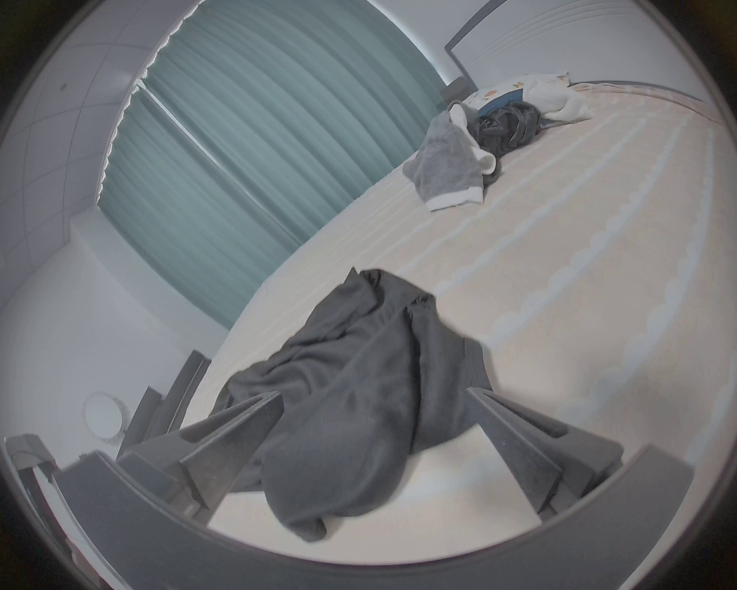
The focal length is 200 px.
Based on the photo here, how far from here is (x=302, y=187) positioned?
1388 millimetres

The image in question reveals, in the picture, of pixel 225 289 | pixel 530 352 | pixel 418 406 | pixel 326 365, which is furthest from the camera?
pixel 225 289

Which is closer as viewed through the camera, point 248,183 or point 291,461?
point 291,461

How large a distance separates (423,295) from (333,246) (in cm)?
48.9

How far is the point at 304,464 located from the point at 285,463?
0.105 ft

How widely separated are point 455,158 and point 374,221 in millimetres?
286

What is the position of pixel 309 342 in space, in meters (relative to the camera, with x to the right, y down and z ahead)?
(-0.083, 0.068, 0.274)

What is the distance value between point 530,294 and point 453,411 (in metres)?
0.104

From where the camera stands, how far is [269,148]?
118.0 cm

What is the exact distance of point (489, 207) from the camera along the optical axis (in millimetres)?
229

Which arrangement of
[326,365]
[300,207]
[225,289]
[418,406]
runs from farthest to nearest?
[225,289], [300,207], [326,365], [418,406]

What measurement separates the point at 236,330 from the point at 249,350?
530 mm

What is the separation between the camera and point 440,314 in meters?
0.178

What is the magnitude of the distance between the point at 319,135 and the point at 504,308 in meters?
1.609

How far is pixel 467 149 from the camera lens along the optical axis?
241 millimetres

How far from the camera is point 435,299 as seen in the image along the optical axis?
19.3 centimetres

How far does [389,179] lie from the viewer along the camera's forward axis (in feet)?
2.834

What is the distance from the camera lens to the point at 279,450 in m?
0.176

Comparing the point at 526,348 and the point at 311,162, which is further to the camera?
the point at 311,162

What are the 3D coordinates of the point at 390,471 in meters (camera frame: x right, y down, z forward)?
(0.016, 0.120, 0.108)

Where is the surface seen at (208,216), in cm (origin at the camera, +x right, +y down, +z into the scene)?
(-143.7, -71.1, 142.8)

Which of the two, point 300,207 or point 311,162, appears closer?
point 311,162

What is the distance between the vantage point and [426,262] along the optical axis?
0.796ft
